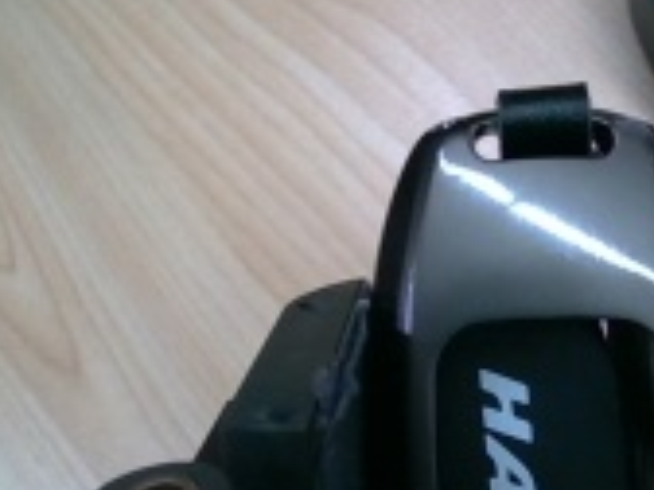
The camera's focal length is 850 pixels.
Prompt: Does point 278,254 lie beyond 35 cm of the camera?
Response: nope

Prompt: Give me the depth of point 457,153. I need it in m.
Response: The camera is 0.094 m from point 457,153.

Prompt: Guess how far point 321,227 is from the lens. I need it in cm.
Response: The depth is 23.4 cm.

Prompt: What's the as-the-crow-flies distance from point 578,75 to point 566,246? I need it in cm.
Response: Roughly 15.2 cm.

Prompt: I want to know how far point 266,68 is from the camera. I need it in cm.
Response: 25.7 cm.

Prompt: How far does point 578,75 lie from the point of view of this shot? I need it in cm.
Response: Close to 22.5 cm.

